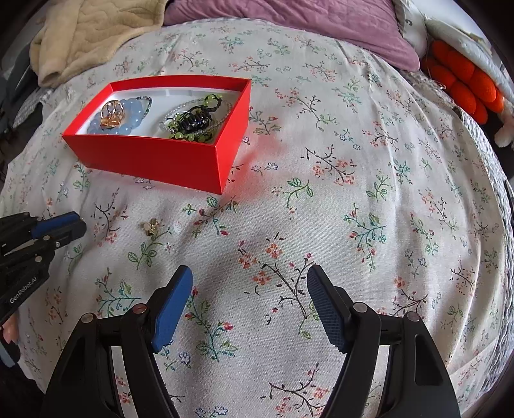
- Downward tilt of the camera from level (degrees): 64°
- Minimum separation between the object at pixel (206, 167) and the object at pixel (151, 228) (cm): 3.1 centimeters
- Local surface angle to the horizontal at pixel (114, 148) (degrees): 87°
